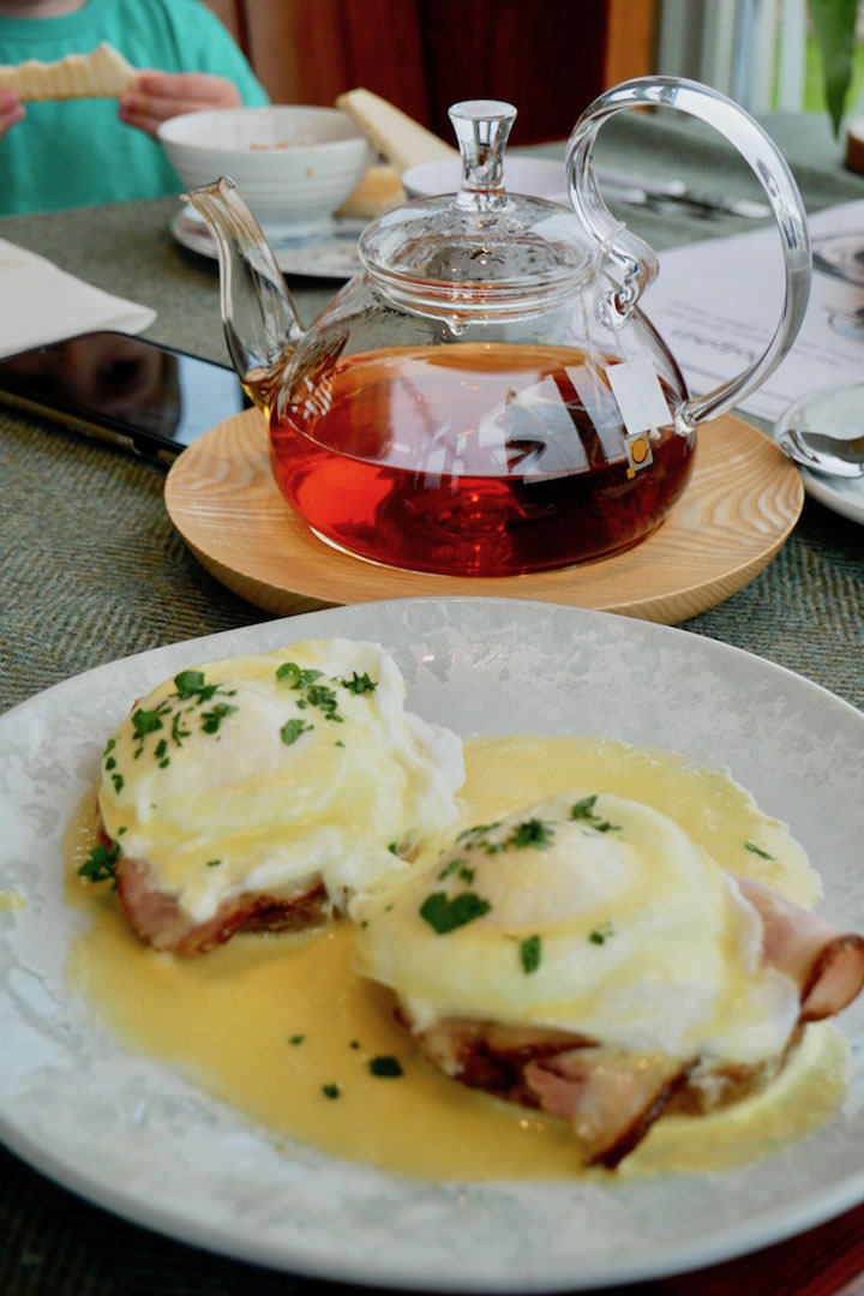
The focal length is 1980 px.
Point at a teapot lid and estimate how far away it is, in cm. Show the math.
Location: (478, 232)
Endpoints: (361, 258), (571, 211)
Size in the image = sqrt((571 - 361)^2 + (258 - 211)^2) = 215 px
Real size ≈ 7.2 cm
Depth = focal length * real size / size in the image = 1980 * 7.2 / 215 = 66.3 cm
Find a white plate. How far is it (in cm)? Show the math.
Location: (287, 250)
Endpoints: (173, 232), (357, 256)
Size in the image = sqrt((357 - 173)^2 + (256 - 232)^2) = 186 px
Real size ≈ 9.5 cm
Depth = focal length * real size / size in the image = 1980 * 9.5 / 186 = 101.1 cm
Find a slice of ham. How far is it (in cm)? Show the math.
Location: (223, 923)
Endpoints: (125, 910), (327, 916)
Size in the image = sqrt((327 - 125)^2 + (916 - 910)^2) = 202 px
Real size ≈ 5.3 cm
Depth = focal length * real size / size in the image = 1980 * 5.3 / 202 = 52.0 cm
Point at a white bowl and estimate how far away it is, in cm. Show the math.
Location: (273, 160)
Endpoints: (159, 133), (360, 178)
Size in the image = sqrt((360 - 159)^2 + (178 - 133)^2) = 206 px
Real size ≈ 10.5 cm
Depth = focal length * real size / size in the image = 1980 * 10.5 / 206 = 100.9 cm
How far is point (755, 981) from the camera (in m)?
0.48
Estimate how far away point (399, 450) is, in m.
0.66
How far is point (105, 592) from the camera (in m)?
0.70
